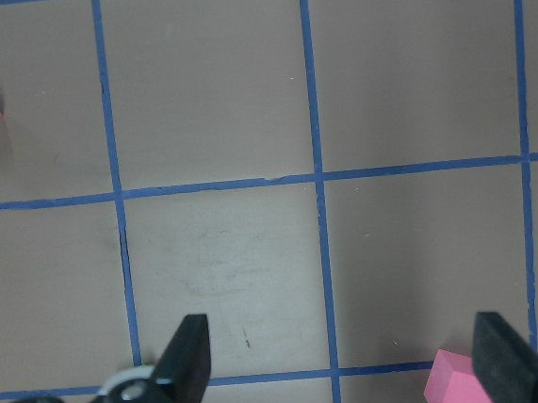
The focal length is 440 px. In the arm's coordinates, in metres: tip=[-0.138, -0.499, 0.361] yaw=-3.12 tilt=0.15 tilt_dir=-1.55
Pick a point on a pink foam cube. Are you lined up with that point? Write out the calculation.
Pink foam cube: at (459, 402)
Going straight down, the gripper lands at: (326, 230)
Gap right in the picture ~ 0.139 m
Gap up in the picture ~ -0.182 m
Picture right, in the arm's axes = (cos(yaw), sin(yaw)) = (cos(-3.12), sin(-3.12)) = (-1.000, -0.022)
Picture up, in the arm's axes = (-sin(yaw), cos(yaw)) = (0.022, -1.000)
Move = gap right * picture right + gap up * picture up = 0.139 * (-1.000, -0.022) + (-0.182) * (0.022, -1.000) = (-0.143, 0.179) m
Target = tip + move = (-0.138, -0.499) + (-0.143, 0.179) = (-0.281, -0.320) m
Length of the move = sqrt((-0.143)**2 + 0.179**2) = 0.229 m
Lined up (within 0.02 m)? 0.229 >= 0.02, so no
